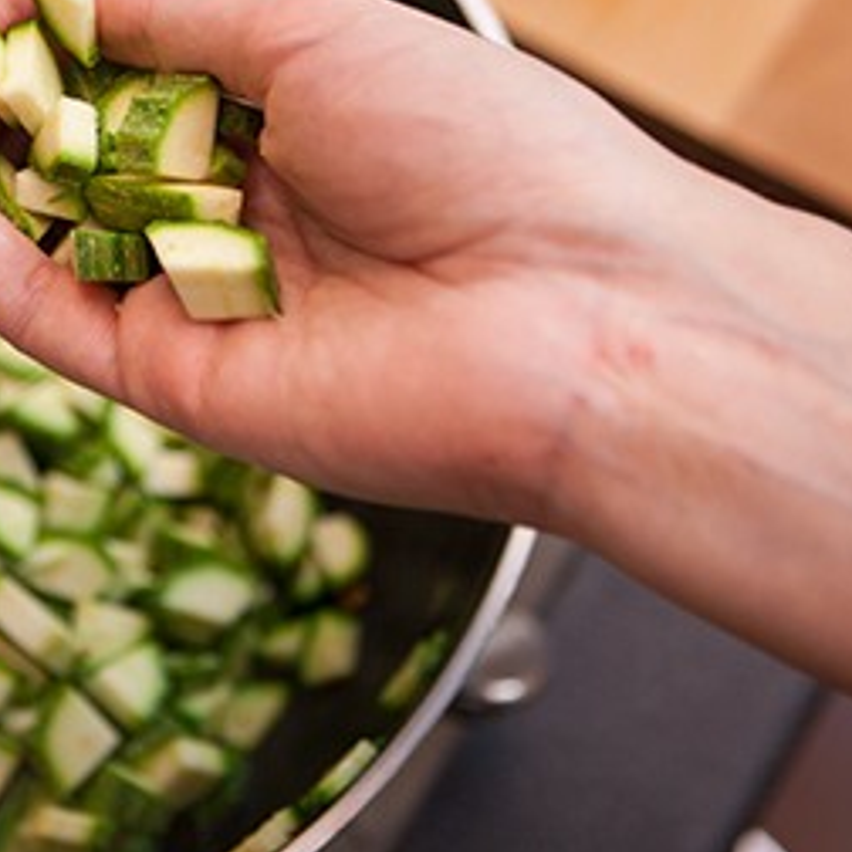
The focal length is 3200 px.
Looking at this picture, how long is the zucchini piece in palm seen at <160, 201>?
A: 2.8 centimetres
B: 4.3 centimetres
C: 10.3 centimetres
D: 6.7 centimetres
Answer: A
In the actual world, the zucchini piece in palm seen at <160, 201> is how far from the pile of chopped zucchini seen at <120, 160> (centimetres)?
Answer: 1.5 centimetres
